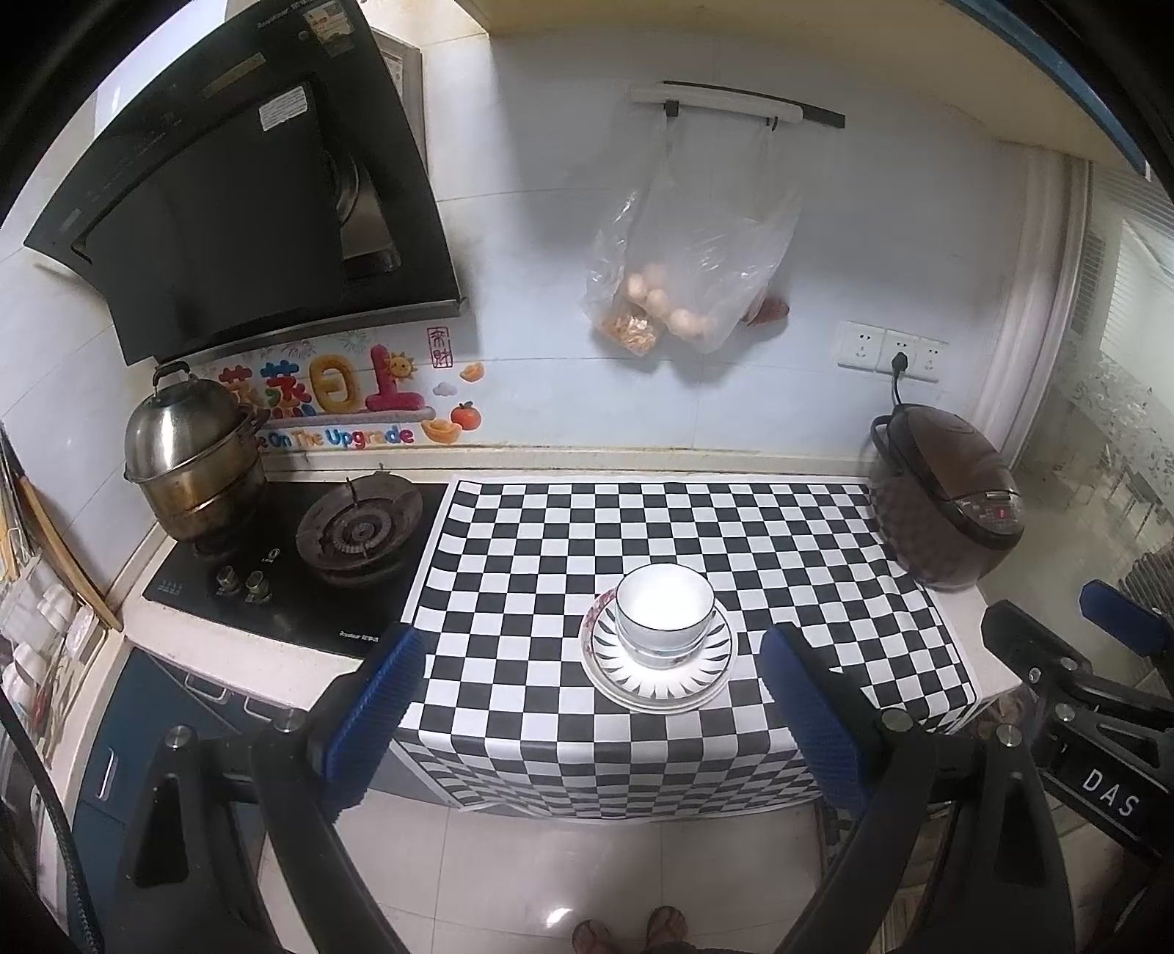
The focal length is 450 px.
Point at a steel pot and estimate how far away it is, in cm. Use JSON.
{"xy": [205, 452], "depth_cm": 57.9}
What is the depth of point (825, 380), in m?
0.758
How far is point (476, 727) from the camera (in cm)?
50.0
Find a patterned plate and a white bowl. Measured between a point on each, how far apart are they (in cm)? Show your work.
Patterned plate: at (674, 690), depth ≈ 51.1 cm
White bowl: at (662, 601), depth ≈ 50.3 cm
Difference in the image plane ≈ 12.1 cm
Depth difference = 51.1 − 50.3 = 0.8 cm
Total distance = √(difference in the image plane² + depth difference²) = √(12.1² + 0.8²) = 12.1 cm
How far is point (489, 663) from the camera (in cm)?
57.6
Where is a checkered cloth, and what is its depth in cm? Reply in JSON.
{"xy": [507, 720], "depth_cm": 51.0}
